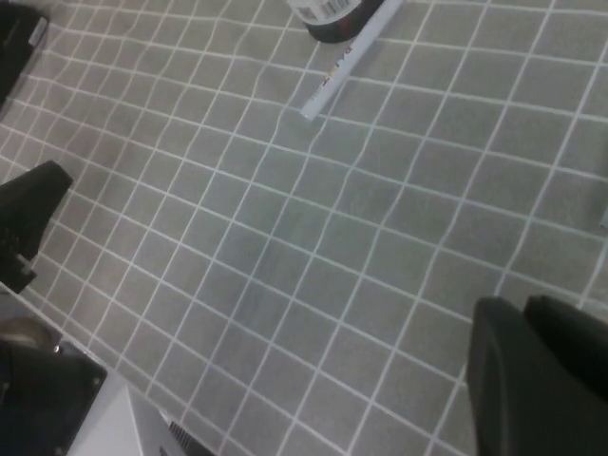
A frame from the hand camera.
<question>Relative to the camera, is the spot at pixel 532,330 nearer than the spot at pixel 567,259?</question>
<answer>yes</answer>
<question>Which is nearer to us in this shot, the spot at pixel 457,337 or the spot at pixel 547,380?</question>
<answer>spot at pixel 547,380</answer>
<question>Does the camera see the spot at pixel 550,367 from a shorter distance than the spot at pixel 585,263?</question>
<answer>yes</answer>
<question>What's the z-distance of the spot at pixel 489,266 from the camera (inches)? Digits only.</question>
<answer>13.6</answer>
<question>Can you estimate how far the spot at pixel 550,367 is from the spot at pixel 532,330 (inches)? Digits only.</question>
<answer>0.5</answer>
